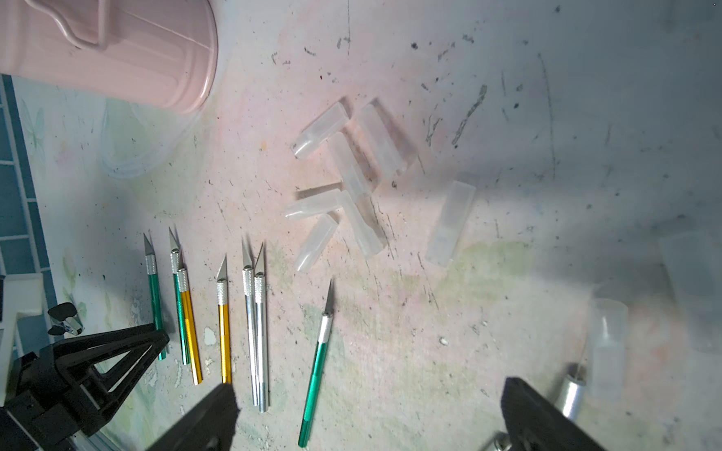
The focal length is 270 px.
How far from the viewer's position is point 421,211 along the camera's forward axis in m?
0.15

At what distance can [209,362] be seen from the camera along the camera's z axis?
28.2 cm

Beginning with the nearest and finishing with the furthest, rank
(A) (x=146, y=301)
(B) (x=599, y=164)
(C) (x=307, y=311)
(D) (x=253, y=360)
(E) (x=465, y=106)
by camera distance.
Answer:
(B) (x=599, y=164), (E) (x=465, y=106), (C) (x=307, y=311), (D) (x=253, y=360), (A) (x=146, y=301)

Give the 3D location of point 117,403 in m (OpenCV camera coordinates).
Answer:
(-0.216, 0.147, 0.240)

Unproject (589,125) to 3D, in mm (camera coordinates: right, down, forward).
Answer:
(95, -39, 116)

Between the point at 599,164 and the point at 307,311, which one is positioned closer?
the point at 599,164

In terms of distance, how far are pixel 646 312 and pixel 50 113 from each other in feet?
2.21

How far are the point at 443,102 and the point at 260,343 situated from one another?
0.21 meters

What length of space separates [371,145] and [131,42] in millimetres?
160

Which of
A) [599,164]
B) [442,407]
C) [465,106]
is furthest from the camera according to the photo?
[442,407]

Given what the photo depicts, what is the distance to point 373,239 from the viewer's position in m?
0.17

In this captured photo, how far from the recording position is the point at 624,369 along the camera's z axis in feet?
0.38

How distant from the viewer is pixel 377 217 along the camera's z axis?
0.17 metres

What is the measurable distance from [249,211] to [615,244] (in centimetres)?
22.7

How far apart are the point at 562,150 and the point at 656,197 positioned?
3.7 centimetres

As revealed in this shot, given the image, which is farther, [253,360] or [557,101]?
[253,360]

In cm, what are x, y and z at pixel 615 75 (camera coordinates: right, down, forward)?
(10.1, -5.5, 11.0)

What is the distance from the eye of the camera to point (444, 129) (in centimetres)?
14.4

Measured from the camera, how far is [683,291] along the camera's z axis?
0.347ft

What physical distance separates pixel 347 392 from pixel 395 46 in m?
0.21

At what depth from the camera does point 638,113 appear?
0.11 meters

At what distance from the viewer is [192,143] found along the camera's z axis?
0.25 metres

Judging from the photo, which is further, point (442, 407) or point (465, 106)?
point (442, 407)
